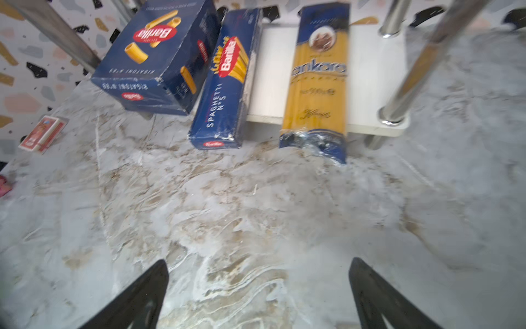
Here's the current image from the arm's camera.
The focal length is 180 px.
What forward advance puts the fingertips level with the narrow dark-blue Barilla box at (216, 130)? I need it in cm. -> 16.5 centimetres
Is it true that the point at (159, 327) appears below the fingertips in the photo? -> yes
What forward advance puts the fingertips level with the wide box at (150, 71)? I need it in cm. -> 22.5 centimetres
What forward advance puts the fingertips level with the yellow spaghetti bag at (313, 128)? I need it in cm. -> 15.0 centimetres
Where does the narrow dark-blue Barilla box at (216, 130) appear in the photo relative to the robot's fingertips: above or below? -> above
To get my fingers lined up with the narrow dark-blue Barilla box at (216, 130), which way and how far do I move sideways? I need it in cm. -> left by 5.6 centimetres
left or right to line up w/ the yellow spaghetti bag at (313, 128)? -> right
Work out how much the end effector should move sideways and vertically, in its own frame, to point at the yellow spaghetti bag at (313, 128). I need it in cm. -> right by 6.2 centimetres / up by 2.5 centimetres
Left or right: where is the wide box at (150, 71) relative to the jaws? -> left
